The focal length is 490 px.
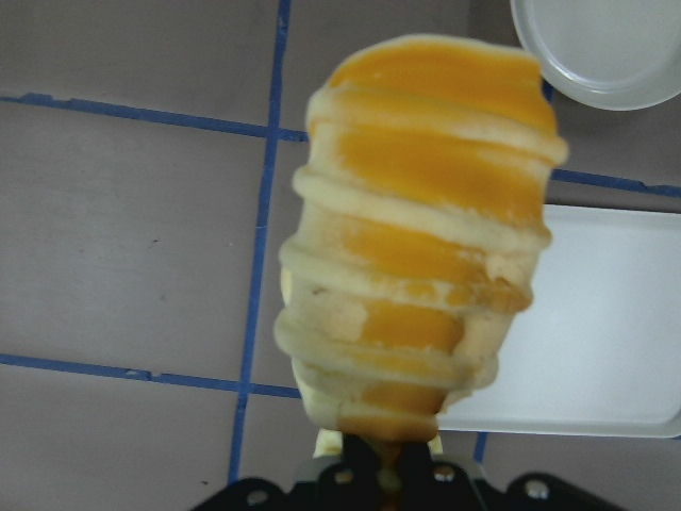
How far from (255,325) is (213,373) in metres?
0.062

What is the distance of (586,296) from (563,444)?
15.3 cm

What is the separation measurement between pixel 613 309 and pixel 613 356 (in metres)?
0.047

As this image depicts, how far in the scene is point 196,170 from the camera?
1.444 ft

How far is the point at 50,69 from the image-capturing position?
42.1cm

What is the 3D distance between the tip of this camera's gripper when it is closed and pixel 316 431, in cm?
34.5

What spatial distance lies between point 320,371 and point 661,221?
468 mm

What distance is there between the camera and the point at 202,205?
0.445 metres

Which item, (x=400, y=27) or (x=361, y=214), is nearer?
(x=361, y=214)

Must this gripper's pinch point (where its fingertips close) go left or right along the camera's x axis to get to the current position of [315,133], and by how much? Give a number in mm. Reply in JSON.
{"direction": "left", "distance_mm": 18}

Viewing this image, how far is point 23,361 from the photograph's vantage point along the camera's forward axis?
1.511 ft

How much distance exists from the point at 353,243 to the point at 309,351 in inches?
1.06

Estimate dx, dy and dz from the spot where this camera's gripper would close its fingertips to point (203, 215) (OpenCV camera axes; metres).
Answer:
(-0.137, -0.094, 0.287)

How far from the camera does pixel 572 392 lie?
0.487 metres

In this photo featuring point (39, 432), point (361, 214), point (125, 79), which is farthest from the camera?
point (39, 432)

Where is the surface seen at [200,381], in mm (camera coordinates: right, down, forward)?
(-135, 120, 471)

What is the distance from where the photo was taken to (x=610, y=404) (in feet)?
1.610

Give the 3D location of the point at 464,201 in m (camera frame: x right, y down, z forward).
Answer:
(0.026, -0.012, 0.106)

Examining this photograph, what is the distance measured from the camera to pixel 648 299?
47.6 centimetres

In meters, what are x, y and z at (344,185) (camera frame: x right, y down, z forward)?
(0.000, -0.015, 0.109)

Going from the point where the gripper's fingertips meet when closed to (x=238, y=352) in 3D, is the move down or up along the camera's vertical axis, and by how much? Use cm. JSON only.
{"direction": "down", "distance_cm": 3.4}

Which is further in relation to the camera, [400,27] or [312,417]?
[400,27]

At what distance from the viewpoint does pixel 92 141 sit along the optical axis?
0.432 meters

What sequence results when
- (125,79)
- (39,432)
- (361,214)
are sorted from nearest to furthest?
1. (361,214)
2. (125,79)
3. (39,432)

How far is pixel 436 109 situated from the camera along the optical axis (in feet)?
0.347

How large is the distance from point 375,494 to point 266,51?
0.400 m

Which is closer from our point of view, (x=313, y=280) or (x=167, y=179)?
(x=313, y=280)
